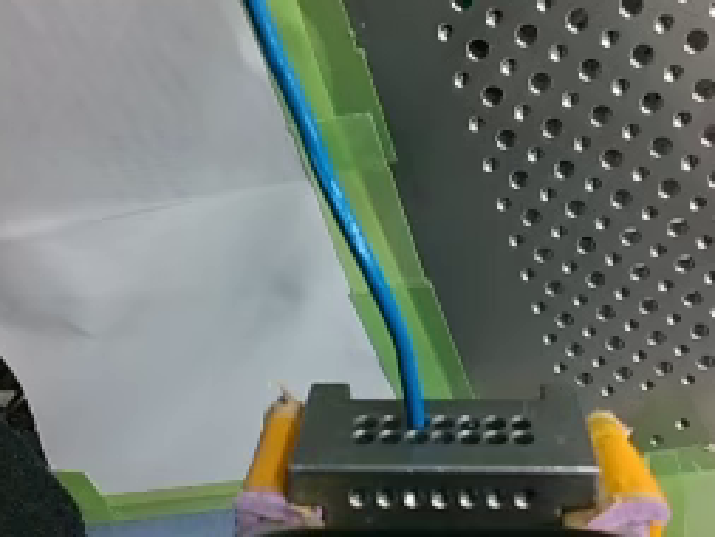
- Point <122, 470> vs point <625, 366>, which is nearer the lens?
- point <625, 366>
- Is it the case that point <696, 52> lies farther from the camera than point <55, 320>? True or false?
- false
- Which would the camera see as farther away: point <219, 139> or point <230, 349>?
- point <230, 349>
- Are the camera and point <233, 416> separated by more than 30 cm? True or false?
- true
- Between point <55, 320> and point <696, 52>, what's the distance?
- 38.2 cm
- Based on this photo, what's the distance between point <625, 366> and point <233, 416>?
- 23.2 cm
